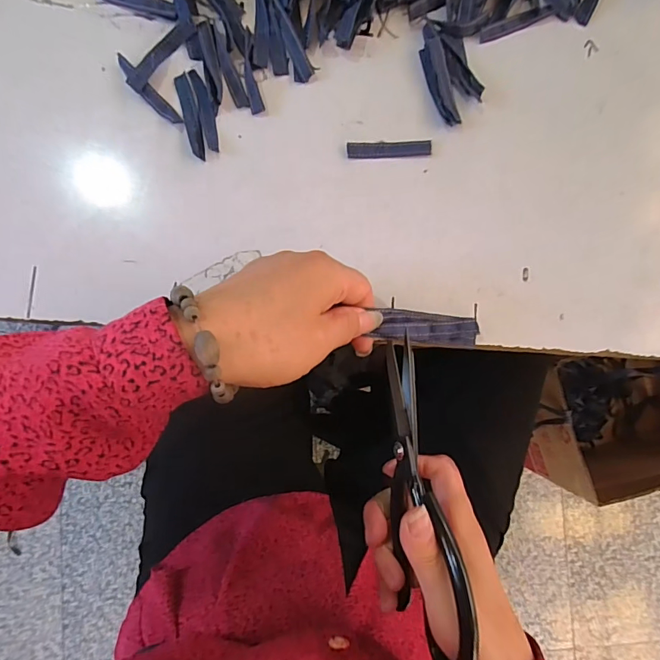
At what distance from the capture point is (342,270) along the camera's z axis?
23.2 centimetres

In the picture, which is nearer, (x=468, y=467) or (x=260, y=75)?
(x=260, y=75)

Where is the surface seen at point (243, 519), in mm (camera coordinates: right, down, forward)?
(-88, 194, 445)

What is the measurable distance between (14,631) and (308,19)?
1350mm

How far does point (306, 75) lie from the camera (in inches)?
11.68

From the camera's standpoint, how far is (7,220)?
0.931ft

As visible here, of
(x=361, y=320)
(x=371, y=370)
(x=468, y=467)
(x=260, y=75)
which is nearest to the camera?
(x=361, y=320)

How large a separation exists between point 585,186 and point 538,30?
11.6 centimetres

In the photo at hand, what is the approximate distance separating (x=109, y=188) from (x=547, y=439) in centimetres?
89.7

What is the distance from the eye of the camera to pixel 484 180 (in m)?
0.30

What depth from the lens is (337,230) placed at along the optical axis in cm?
29.5

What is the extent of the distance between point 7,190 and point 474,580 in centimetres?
37.3

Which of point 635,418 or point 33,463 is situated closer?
point 33,463

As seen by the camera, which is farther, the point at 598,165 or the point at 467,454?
the point at 467,454

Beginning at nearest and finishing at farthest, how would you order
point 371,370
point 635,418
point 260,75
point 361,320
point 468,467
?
point 361,320 → point 260,75 → point 468,467 → point 371,370 → point 635,418

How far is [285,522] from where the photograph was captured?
43.6cm

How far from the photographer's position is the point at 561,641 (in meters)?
1.04

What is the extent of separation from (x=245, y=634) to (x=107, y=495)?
2.803ft

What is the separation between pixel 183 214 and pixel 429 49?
20.1cm

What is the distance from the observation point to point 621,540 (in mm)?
1073

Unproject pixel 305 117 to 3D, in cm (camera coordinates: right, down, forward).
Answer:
(-1.7, -14.6, 29.8)

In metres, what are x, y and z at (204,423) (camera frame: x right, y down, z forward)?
(-0.152, 0.113, 0.530)

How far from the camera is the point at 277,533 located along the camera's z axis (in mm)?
423
